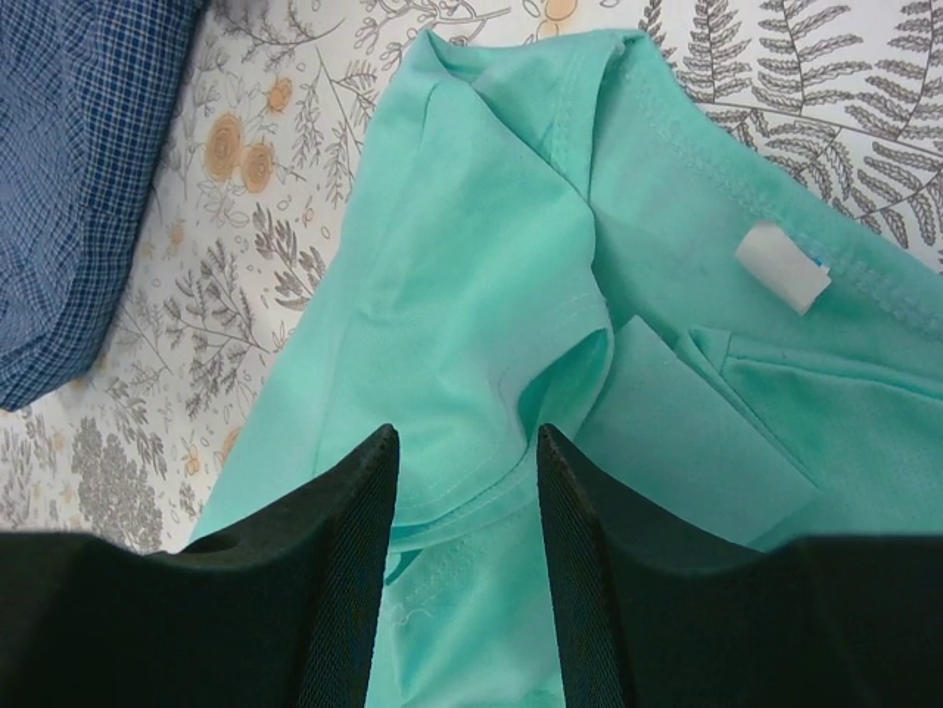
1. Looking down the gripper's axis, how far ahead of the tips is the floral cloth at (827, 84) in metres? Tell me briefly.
Roughly 0.076 m.
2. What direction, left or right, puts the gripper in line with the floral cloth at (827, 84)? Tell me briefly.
Right!
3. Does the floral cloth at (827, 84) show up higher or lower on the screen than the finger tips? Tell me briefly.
In the image, the floral cloth at (827, 84) appears higher than the finger tips.
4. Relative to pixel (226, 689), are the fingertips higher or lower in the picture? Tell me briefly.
In the picture, the fingertips appear higher than pixel (226, 689).
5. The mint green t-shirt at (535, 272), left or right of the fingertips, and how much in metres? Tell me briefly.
Approximately 0.023 m to the right.
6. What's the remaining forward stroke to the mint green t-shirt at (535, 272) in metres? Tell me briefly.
Around 0.068 m to go.
